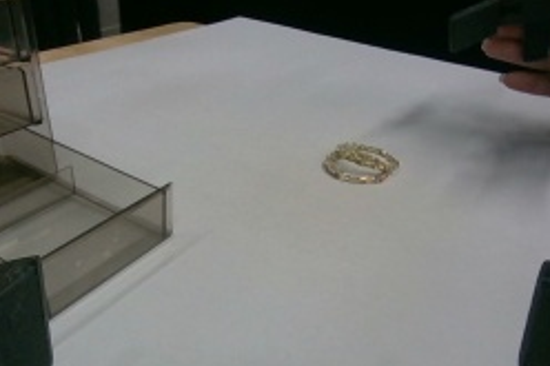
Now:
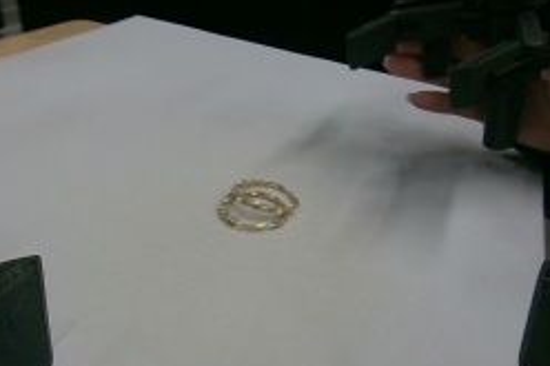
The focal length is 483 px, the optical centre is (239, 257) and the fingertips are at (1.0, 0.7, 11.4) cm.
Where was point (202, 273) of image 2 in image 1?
[311, 210]
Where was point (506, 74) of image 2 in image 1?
out of view
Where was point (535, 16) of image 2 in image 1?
out of view
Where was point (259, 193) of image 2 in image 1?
[361, 154]
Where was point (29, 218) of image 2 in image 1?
[158, 157]
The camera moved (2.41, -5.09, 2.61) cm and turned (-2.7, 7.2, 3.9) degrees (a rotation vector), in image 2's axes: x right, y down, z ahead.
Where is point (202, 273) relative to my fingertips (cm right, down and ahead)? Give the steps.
In image 1: (311, 210)
Lens distortion: small
With the camera's turn undone = (311, 210) rotated by (2.7, -7.2, -3.9) degrees = (246, 185)
Disparity in y = 185 - 273 = -88 px
Pixels from centre = 185 - 257 = -72 px
Depth = (focal length · move down - pixels from centre · move ahead) / disparity = (483 · (-5.09) - (-72) · 2.61) / (-88) = (-2458.47 - (-187.92)) / (-88) = -2270.55 / (-88) = 25.8 cm
Right of the camera = (x - centre x) · depth / focal length = (202 - 239) · 25.8 / 483 = -2.0 cm
Down from the camera = (y - centre y) · depth / focal length = (273 - 257) · 25.8 / 483 = 0.9 cm
From the fingertips = (right, down, depth) - fingertips = (-2.0, 0.9, 25.8) - (1.0, 0.7, 11.4) = (-3.0, 0.2, 14.4) cm
Between the fingers? no
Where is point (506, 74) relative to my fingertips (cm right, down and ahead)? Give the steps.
In image 1: out of view, so can't triangulate
Estimated depth ≈ 25.4 cm
Right of the camera ≈ 14.2 cm
Down from the camera ≈ -9.8 cm
From the fingertips = (right, down, depth) - fingertips = (14.2, -9.8, 25.4) - (1.0, 0.7, 11.4) = (13.2, -10.5, 14.0) cm
Between the fingers? no
